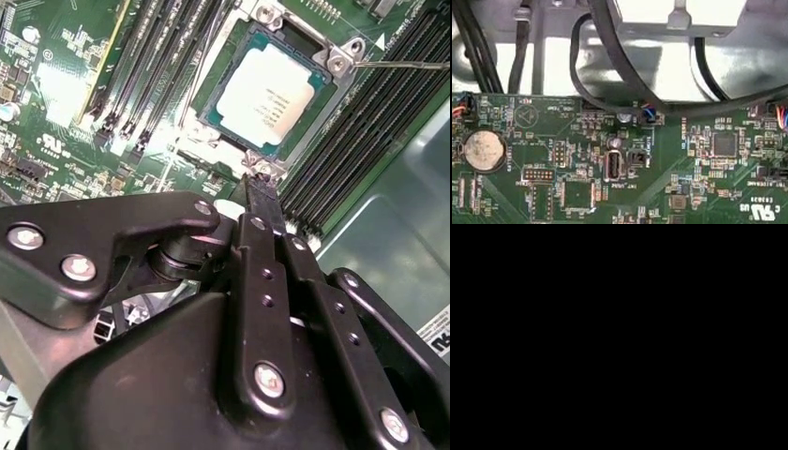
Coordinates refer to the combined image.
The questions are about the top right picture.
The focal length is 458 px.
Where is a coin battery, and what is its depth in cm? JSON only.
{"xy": [484, 147], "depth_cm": 23.1}
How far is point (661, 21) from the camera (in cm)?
15.4
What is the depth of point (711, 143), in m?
0.23
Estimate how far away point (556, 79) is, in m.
0.25
